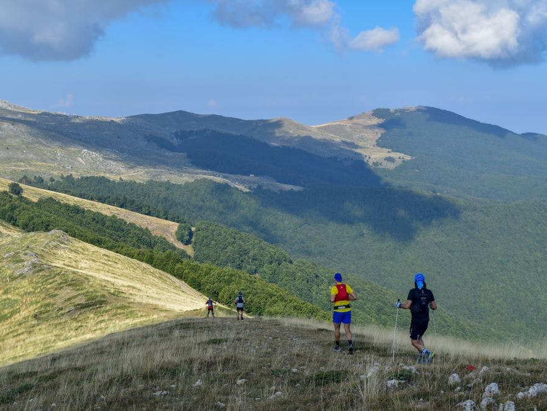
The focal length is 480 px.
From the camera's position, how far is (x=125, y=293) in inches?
1743

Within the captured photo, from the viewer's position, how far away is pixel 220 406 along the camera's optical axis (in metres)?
10.6

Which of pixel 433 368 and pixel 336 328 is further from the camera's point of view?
pixel 336 328

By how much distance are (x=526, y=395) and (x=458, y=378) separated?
166 cm

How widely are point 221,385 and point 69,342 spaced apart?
21.1 meters

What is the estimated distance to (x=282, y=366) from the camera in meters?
14.1

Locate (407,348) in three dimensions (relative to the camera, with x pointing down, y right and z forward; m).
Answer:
(5.58, 5.24, 18.66)

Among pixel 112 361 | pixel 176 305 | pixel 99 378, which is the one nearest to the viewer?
pixel 99 378

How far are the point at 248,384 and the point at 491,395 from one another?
231 inches

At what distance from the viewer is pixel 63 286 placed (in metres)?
42.2

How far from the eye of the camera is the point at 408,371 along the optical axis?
38.1 feet

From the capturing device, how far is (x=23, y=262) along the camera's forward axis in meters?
47.0

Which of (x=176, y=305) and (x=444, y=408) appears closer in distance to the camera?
(x=444, y=408)

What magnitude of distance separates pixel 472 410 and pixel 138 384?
8.46 meters

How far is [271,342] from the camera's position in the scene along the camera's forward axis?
1975cm

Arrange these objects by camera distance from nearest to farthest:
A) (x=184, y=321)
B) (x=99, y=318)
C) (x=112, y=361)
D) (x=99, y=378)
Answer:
(x=99, y=378), (x=112, y=361), (x=184, y=321), (x=99, y=318)

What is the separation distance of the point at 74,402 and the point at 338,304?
32.3 ft

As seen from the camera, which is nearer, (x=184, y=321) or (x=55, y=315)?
(x=184, y=321)

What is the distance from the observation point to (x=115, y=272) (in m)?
55.0

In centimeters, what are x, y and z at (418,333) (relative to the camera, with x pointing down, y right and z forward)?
(426, 481, 1589)

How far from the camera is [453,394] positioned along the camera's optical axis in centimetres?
977

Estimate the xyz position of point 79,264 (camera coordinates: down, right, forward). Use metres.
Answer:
(6.43, -21.13, 52.06)

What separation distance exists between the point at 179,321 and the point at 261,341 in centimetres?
1120
